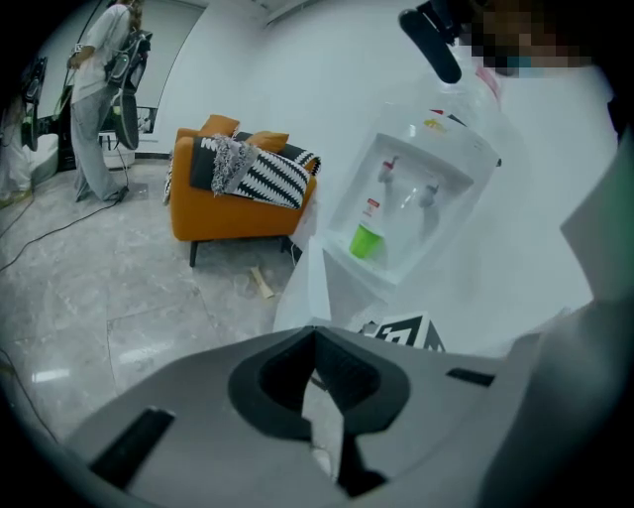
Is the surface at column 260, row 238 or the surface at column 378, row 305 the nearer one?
The surface at column 378, row 305
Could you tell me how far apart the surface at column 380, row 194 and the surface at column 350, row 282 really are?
About 25.2 cm
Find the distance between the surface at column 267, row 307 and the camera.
About 64.7 cm
